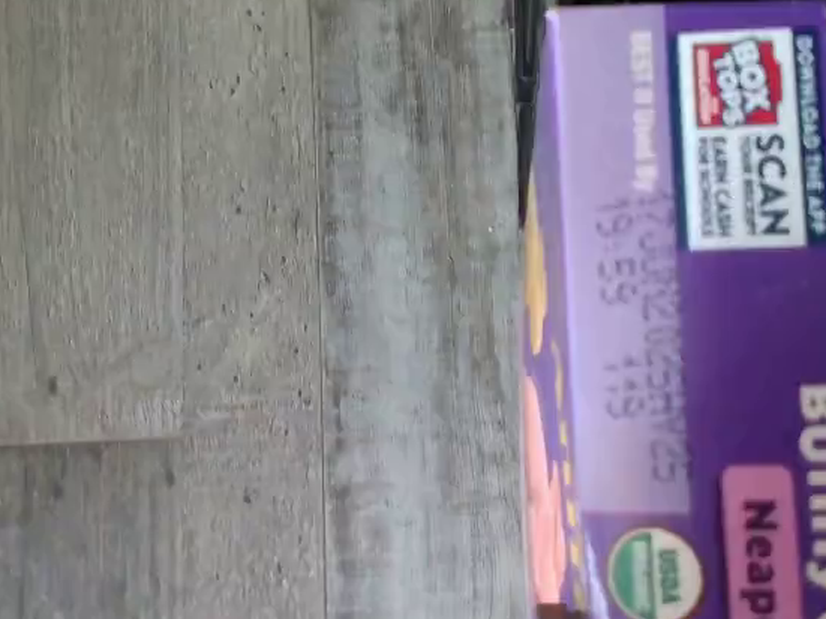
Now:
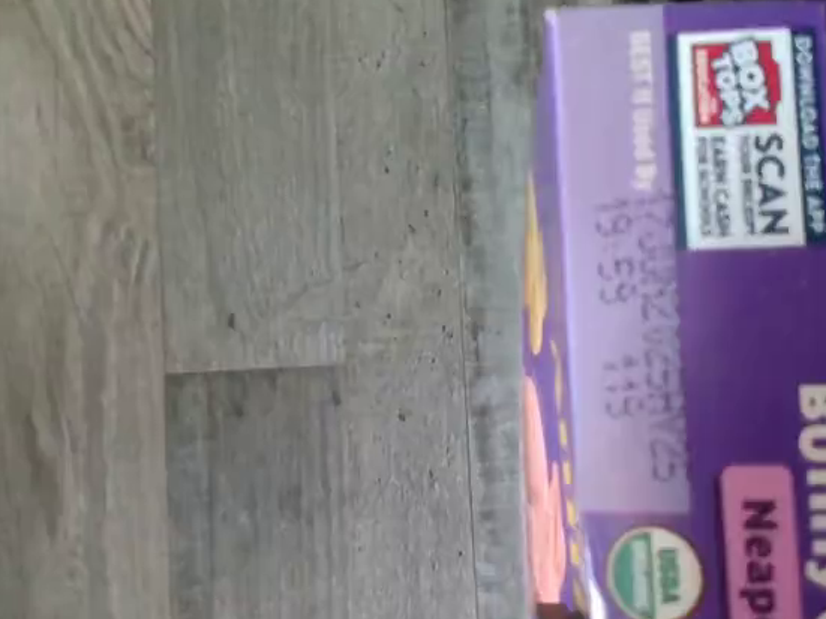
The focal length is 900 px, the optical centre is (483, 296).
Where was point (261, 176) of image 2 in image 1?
[94, 217]
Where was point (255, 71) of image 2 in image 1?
[92, 98]
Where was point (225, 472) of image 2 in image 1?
[39, 563]
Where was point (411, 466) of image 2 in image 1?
[256, 559]
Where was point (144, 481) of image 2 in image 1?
out of view
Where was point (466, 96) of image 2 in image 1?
[333, 125]
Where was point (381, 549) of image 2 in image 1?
out of view
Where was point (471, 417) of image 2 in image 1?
[329, 499]
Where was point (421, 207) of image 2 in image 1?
[278, 252]
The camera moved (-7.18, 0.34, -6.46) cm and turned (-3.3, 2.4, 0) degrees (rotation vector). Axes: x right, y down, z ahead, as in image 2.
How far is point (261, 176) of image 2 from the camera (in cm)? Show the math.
Match in image 1: (94, 217)
Lens distortion: small
Corrected for the turn = (94, 217) rotated by (3.3, -2.4, 0) degrees = (46, 162)
Disparity in x = 46 - 261 = -215 px
Pixels from centre = 46 - 483 = -437 px
Depth = (focal length * move right - pixels from centre * move ahead) / disparity = (900 * (-7.18) - (-437) * (-6.46)) / (-215) = (-6462 - 2823.02) / (-215) = -9285.02 / (-215) = 43.2 cm
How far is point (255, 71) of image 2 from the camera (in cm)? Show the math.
Match in image 1: (92, 98)
Lens distortion: small
Corrected for the turn = (92, 98) rotated by (3.3, -2.4, 0) degrees = (40, 38)
Disparity in x = 40 - 255 = -215 px
Pixels from centre = 40 - 483 = -443 px
Depth = (focal length * move right - pixels from centre * move ahead) / disparity = (900 * (-7.18) - (-443) * (-6.46)) / (-215) = (-6462 - 2861.78) / (-215) = -9323.78 / (-215) = 43.4 cm
